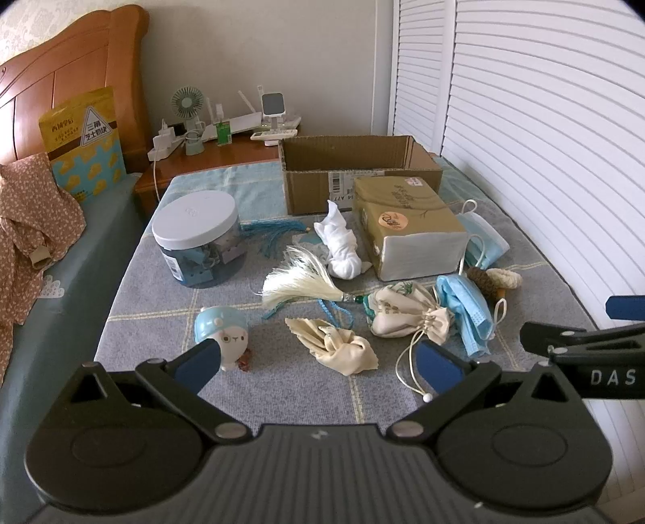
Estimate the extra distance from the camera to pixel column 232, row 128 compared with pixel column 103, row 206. Roughly 22.4 cm.
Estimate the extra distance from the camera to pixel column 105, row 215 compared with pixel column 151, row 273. Roughly 27.1 cm.
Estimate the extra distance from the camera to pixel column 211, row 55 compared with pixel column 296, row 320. Roughly 53.3 cm.
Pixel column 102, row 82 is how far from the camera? Roughly 61.9 cm.
